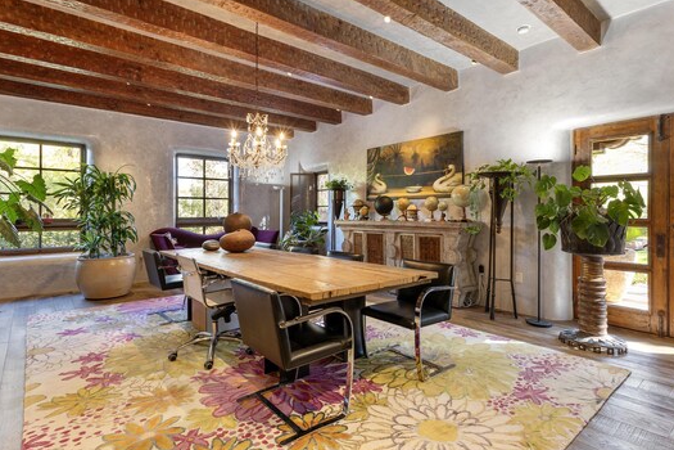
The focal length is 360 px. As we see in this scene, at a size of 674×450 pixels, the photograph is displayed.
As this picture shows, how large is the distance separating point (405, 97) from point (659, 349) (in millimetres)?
4050

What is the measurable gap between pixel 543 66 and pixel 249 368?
431 cm

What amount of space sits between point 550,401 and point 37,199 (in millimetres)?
5225

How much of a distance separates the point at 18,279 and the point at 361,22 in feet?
18.3

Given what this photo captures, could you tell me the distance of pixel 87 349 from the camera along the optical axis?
9.88 ft

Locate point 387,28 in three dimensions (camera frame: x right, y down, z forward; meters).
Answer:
(0.50, -1.99, 3.65)

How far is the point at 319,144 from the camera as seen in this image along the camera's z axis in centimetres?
700

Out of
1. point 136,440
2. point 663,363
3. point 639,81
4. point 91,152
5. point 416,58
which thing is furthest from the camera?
point 91,152

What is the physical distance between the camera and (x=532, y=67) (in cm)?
414

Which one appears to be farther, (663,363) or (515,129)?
(515,129)

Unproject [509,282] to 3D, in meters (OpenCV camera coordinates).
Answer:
(2.05, 0.68, 4.40)

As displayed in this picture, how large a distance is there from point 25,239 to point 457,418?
19.8ft

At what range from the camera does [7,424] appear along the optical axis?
1.93 meters

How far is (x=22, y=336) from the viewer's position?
332 cm

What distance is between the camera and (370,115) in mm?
5968

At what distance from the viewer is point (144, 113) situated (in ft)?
18.7

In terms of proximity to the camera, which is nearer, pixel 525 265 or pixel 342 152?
pixel 525 265

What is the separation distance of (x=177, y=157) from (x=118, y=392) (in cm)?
487

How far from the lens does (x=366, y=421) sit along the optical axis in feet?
6.62

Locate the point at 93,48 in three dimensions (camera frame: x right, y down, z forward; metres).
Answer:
(-2.37, -1.71, 3.35)

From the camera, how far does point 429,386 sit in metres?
2.44

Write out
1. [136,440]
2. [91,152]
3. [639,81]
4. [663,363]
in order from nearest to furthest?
[136,440] → [663,363] → [639,81] → [91,152]

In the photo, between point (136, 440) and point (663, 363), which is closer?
point (136, 440)
